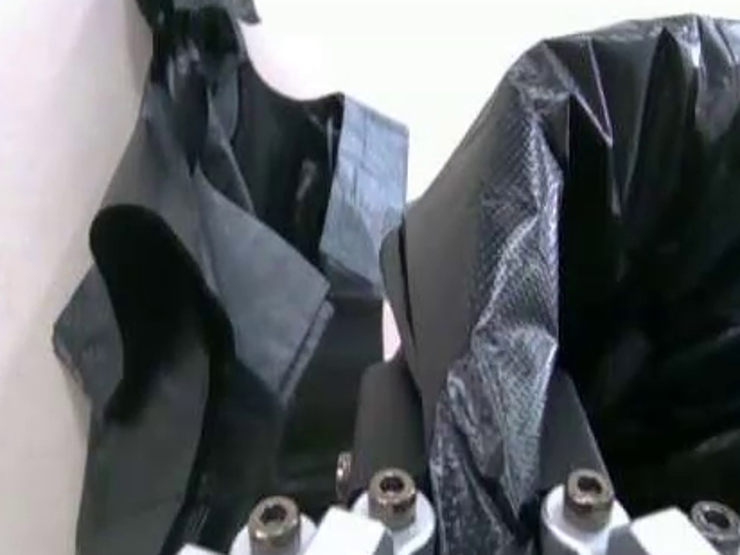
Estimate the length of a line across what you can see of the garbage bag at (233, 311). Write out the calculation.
Actual size ≈ 19.2 cm
Edges: (81, 284), (379, 338)
Apparent size = √((379 - 81)² + (338 - 284)²) = 303 px
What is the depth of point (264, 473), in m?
0.357
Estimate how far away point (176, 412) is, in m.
0.331
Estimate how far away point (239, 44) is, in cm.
38.7
